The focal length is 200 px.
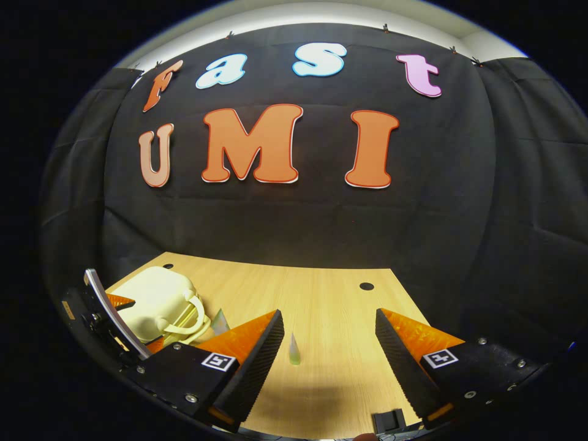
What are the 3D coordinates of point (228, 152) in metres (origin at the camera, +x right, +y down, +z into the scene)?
(-0.224, -0.254, 0.595)

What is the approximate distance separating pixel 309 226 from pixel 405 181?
1.252ft

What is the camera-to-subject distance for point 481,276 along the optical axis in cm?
46.0

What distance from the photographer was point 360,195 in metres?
0.622

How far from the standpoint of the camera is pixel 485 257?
453mm

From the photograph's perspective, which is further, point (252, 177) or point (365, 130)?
point (252, 177)

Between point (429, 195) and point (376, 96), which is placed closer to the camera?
point (376, 96)

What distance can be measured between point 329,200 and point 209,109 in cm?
56.7

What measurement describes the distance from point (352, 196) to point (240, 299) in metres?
0.518

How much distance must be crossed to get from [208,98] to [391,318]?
79.9 centimetres

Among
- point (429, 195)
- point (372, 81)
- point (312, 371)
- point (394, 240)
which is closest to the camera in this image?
point (312, 371)

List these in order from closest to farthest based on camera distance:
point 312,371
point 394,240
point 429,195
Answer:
point 312,371
point 429,195
point 394,240

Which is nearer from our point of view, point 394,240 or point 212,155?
point 212,155

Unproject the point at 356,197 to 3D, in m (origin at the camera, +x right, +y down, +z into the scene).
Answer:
(0.203, -0.087, 0.626)

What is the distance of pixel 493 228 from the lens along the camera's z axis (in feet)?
1.396

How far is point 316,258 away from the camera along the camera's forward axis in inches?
29.16

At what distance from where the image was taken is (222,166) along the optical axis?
61.9 cm

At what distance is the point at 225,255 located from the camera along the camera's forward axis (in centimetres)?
78.1

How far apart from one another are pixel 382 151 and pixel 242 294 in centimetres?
68.2

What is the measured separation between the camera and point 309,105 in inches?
20.38

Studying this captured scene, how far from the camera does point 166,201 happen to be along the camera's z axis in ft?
2.275

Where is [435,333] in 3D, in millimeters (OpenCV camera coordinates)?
(81, 78, 77)

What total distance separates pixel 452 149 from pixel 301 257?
74.7 cm
